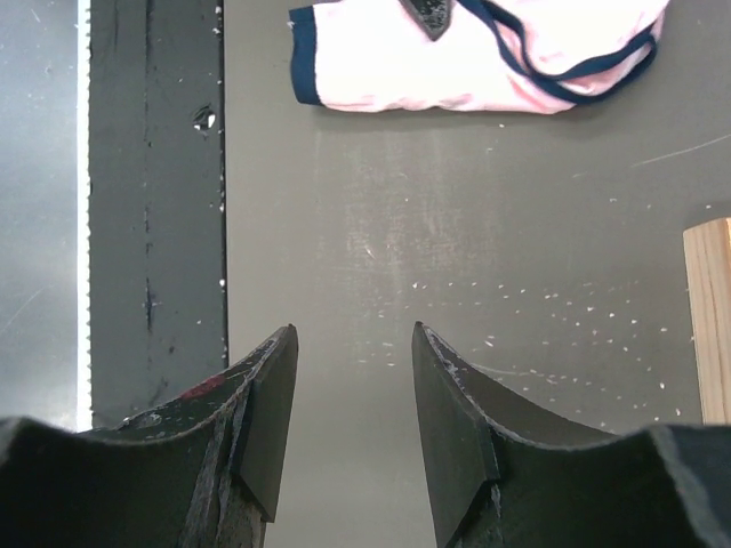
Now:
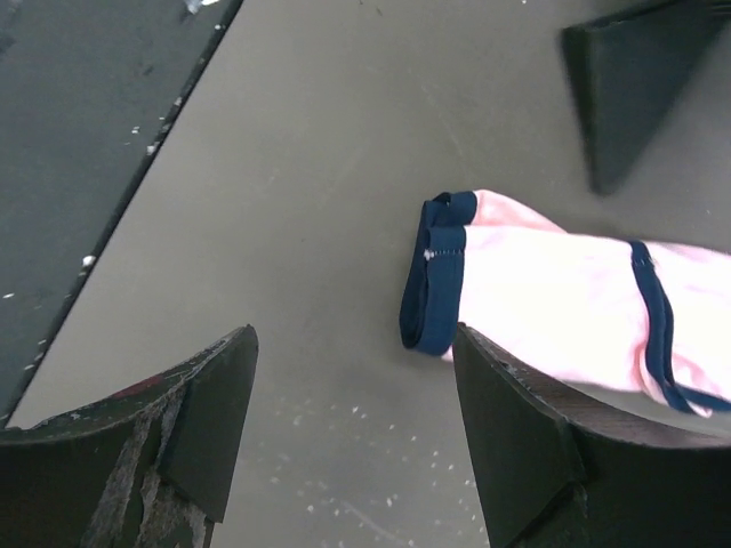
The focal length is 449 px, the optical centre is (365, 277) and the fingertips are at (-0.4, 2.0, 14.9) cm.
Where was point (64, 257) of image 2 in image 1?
[211, 287]
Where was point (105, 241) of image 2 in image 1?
[225, 267]
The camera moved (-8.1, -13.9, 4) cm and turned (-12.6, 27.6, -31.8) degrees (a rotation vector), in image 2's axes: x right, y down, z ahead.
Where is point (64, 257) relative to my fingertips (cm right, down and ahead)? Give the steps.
Match in image 1: (211, 287)
Lens distortion: small
Corrected for the turn = (211, 287) rotated by (12.6, -27.6, 31.8) degrees = (-49, -20)
Parallax in y = -20 - 257 = -277 px
Pixels from centre = -20 - 277 = -297 px
Depth = (focal length * move down - pixels from centre * move ahead) / parallax = (449 * (-13.9) - (-297) * 4) / (-277) = (-6241.1 - (-1188)) / (-277) = -5053.1 / (-277) = 18.2 cm
Right of the camera ~ -12.4 cm
Down from the camera ~ -0.8 cm
From the fingertips = (right, down, depth) - fingertips = (-12.4, -0.8, 18.2) - (-0.4, 2.0, 14.9) = (-12.0, -2.8, 3.3) cm
Is that point where the fingertips would close? no
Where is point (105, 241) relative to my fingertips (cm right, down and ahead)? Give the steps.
Match in image 1: (225, 267)
Lens distortion: small
Corrected for the turn = (225, 267) rotated by (12.6, -27.6, 31.8) degrees = (-12, -30)
Parallax in y = -30 - 241 = -271 px
Pixels from centre = -30 - 277 = -307 px
Depth = (focal length * move down - pixels from centre * move ahead) / parallax = (449 * (-13.9) - (-307) * 4) / (-271) = (-6241.1 - (-1228)) / (-271) = -5013.1 / (-271) = 18.5 cm
Right of the camera = (x - centre x) * depth / focal length = (105 - 365) * 18.5 / 449 = -10.7 cm
Down from the camera = (y - centre y) * depth / focal length = (241 - 277) * 18.5 / 449 = -1.5 cm
From the fingertips = (right, down, depth) - fingertips = (-10.7, -1.5, 18.5) - (-0.4, 2.0, 14.9) = (-10.3, -3.5, 3.6) cm
Is that point where the fingertips would close? no
